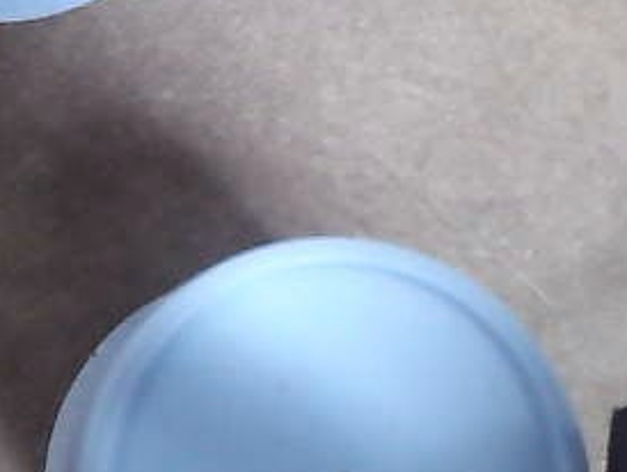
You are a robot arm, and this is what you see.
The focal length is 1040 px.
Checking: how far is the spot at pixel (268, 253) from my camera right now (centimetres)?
Roughly 11.7 centimetres from the viewpoint.
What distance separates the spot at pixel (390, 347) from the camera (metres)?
I'd estimate 0.117 metres.
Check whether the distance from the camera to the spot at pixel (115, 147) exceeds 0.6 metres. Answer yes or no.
No
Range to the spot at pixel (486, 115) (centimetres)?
The camera is 26.6 centimetres from the spot at pixel (486, 115).
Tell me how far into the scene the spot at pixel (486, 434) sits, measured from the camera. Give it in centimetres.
It's about 11.6 centimetres away.
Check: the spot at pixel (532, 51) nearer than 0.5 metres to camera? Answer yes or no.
Yes
